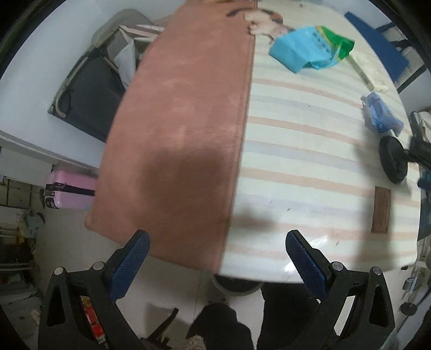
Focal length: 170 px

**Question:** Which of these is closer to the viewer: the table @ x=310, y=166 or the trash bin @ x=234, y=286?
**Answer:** the table

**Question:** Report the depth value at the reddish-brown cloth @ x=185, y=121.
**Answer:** 25.5cm

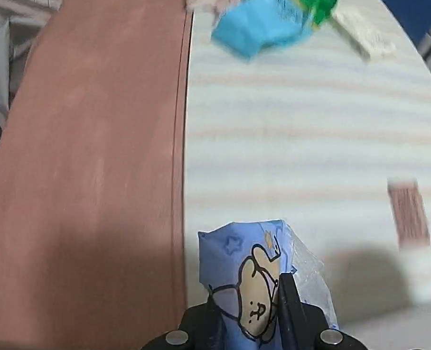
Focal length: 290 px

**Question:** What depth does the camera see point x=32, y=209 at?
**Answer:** 32.8cm

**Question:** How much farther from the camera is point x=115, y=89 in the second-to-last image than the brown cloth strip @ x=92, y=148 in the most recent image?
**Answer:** 38.3cm

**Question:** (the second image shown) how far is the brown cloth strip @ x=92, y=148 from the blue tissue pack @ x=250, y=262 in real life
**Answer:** 32.4cm

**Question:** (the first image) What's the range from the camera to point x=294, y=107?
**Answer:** 22.9cm

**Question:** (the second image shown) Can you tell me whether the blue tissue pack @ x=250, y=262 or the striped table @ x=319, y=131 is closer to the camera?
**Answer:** the blue tissue pack

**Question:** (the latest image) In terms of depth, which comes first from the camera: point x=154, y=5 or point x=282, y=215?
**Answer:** point x=282, y=215

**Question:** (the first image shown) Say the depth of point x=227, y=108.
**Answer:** 24.7cm

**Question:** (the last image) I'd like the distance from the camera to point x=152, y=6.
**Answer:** 50.6cm

